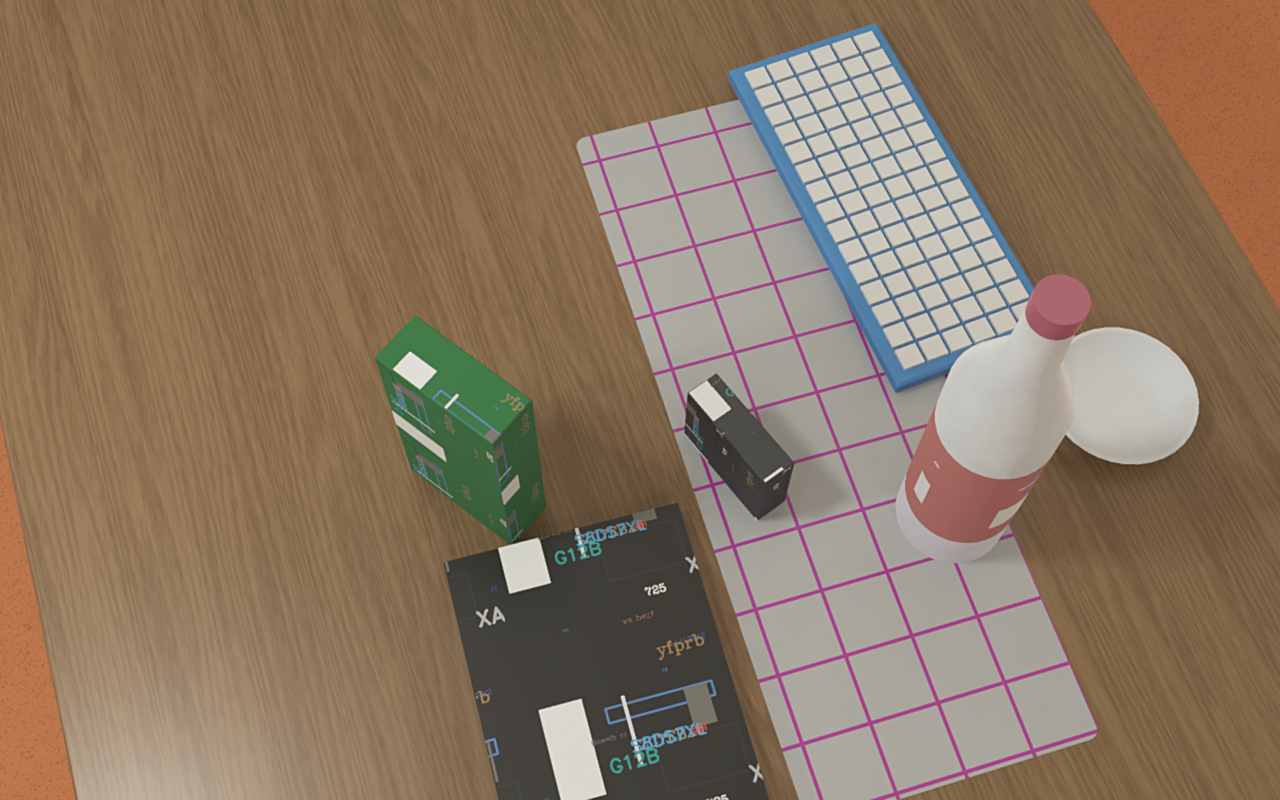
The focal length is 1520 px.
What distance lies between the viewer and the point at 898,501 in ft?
3.438

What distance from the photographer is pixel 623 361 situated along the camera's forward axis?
1107 millimetres

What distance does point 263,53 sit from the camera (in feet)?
4.015

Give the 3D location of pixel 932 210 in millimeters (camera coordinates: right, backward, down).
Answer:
(221, -1148, -143)

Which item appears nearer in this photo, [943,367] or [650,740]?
[650,740]

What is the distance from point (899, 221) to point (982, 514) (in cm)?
27.8

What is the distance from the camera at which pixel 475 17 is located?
124.1 centimetres

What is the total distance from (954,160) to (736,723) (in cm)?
47.2

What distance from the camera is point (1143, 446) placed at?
3.519 ft

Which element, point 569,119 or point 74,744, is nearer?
point 74,744

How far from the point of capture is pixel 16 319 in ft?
3.667

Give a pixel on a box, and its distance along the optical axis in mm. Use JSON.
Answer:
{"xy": [737, 447], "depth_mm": 1002}

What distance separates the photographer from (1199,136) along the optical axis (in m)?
2.023

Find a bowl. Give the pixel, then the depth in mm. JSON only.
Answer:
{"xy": [1129, 396], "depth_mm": 1093}

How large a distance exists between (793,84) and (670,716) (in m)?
0.511

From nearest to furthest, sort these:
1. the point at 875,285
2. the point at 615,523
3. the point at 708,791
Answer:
the point at 708,791
the point at 615,523
the point at 875,285

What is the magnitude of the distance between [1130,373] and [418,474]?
0.517 meters

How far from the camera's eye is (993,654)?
1014 mm

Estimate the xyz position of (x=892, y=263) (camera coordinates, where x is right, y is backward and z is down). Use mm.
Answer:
(187, -1124, -101)
